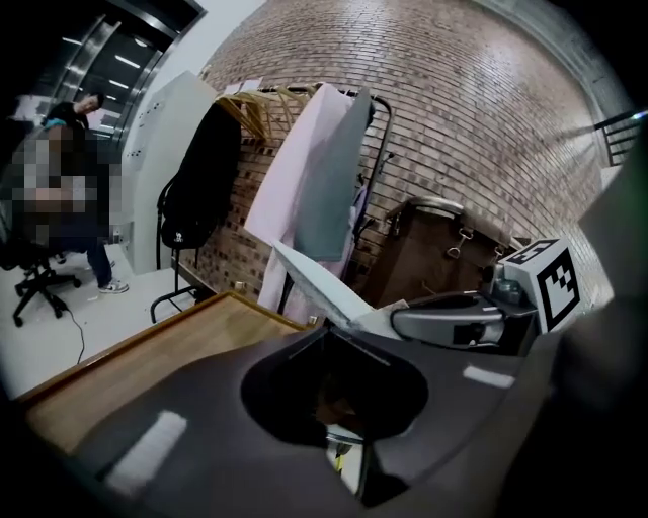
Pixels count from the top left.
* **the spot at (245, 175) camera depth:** 0.901 meters
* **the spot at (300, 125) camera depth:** 0.332 meters
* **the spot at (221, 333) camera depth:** 0.267 meters
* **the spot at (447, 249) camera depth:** 0.273 meters
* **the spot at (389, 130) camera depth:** 0.489 meters
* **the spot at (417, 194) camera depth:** 0.693 meters
